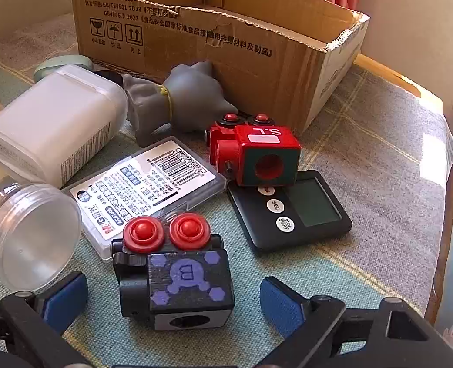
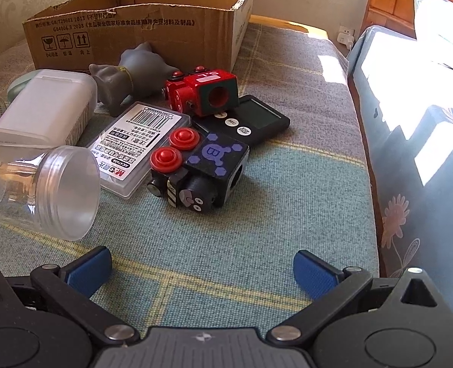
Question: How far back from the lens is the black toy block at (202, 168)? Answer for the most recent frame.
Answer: about 0.162 m

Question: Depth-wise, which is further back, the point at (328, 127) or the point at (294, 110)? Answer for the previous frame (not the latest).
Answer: the point at (328, 127)

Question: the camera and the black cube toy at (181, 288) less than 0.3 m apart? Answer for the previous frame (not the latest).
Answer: yes

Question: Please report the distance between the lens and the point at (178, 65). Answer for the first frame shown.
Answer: about 0.238 m

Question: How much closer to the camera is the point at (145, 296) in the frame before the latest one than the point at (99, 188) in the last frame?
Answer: 0.040 m

